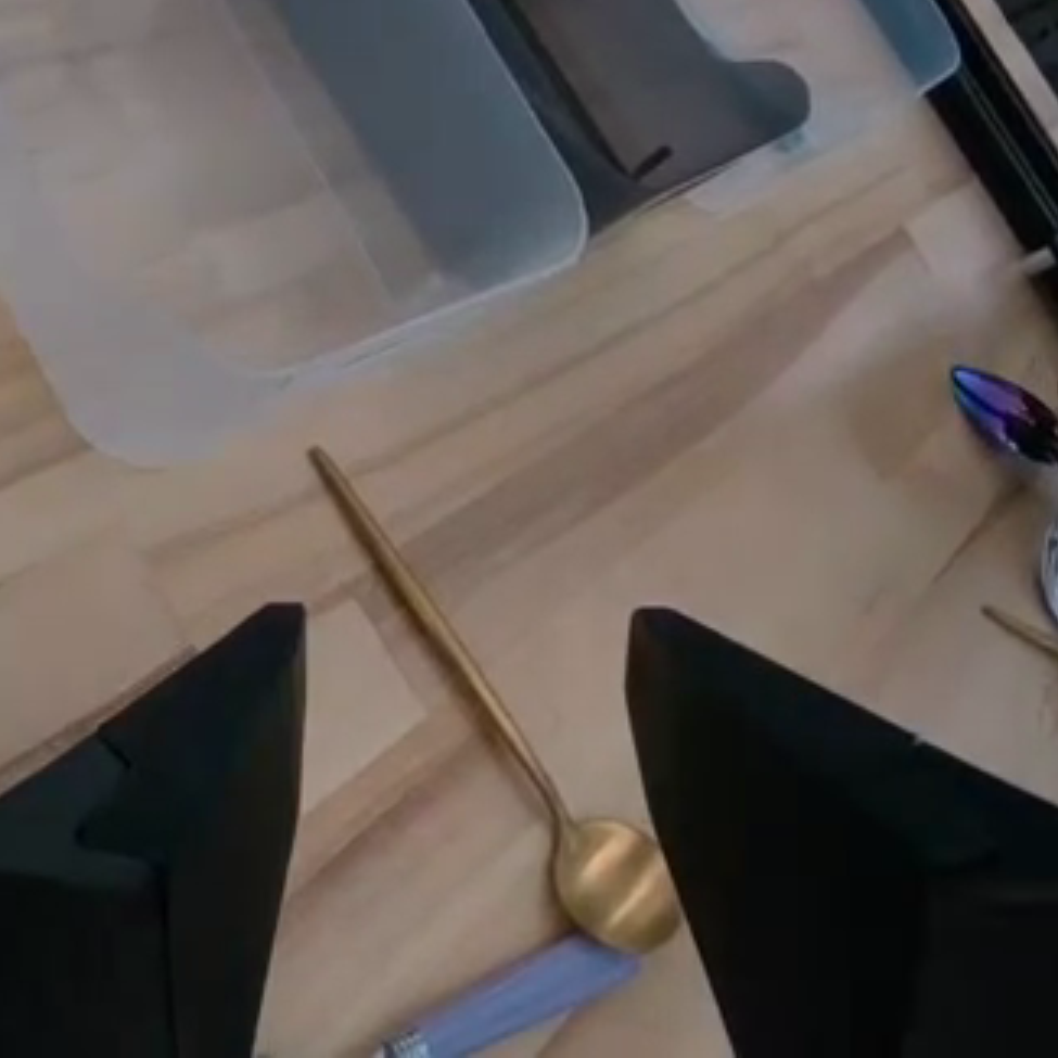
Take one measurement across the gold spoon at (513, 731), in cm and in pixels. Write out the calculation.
Real size ≈ 17.1 cm
Edges: (330, 457), (655, 944)
Apparent size = √((655 − 330)² + (944 − 457)²) = 585 px
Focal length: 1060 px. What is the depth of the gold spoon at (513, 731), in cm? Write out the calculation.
Depth = focal length × real size ÷ apparent size = 1060 × 17.1 ÷ 585 = 31.0 cm
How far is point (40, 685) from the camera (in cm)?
25.4
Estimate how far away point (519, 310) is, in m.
0.386
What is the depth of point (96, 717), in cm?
25.9
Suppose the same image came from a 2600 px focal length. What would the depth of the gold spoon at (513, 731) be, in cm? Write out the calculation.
Depth = focal length × real size ÷ apparent size = 2600 × 17.1 ÷ 585 = 76.0 cm
